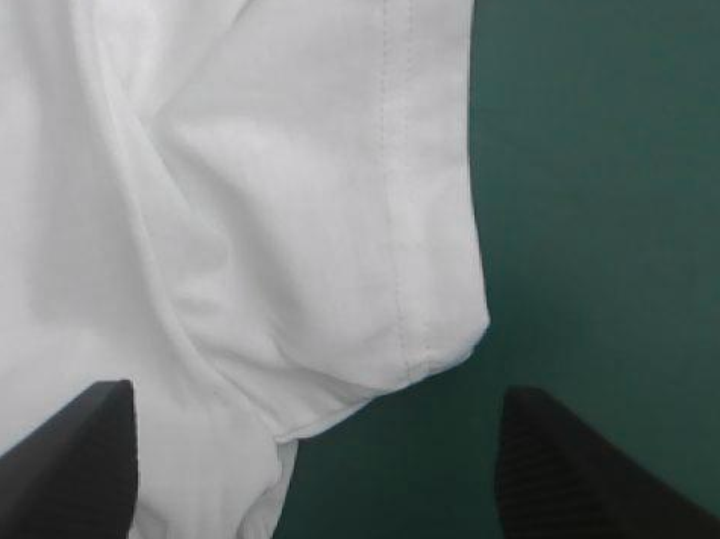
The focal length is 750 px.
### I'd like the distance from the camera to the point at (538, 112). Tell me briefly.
Approximately 21 cm.

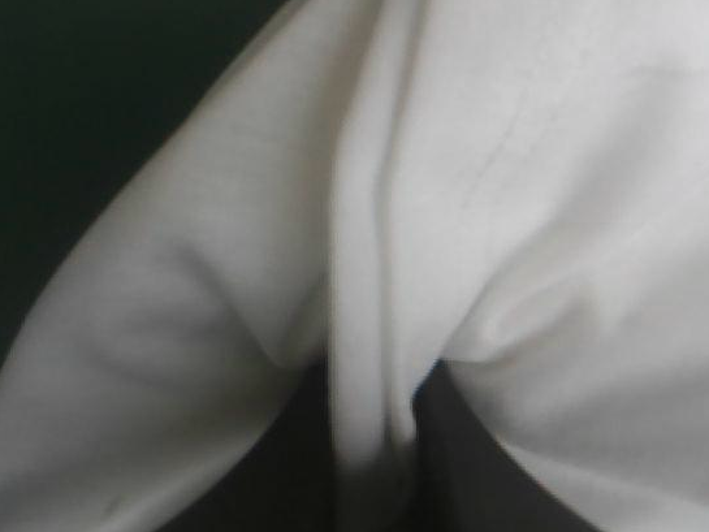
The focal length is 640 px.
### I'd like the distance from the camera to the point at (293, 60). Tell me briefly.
Approximately 10 cm.

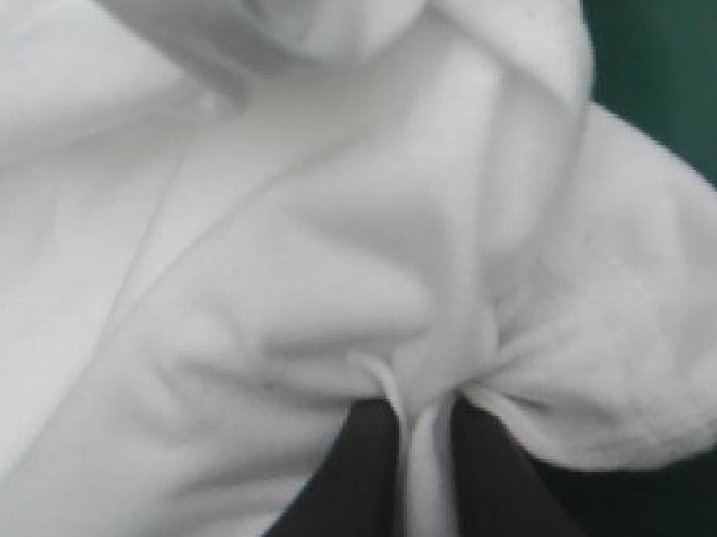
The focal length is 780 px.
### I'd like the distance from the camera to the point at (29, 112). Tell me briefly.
Approximately 15 cm.

